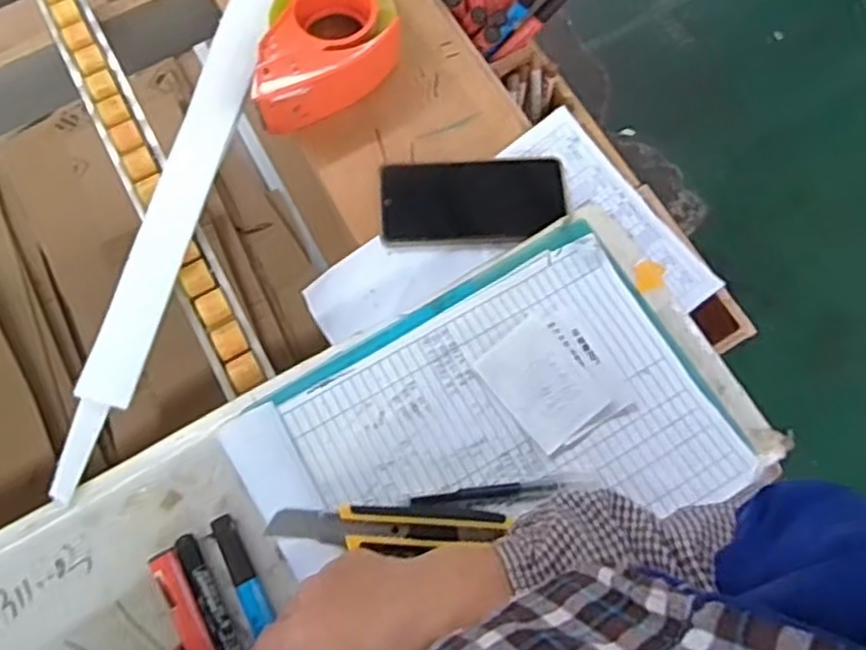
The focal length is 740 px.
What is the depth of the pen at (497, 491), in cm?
53.2
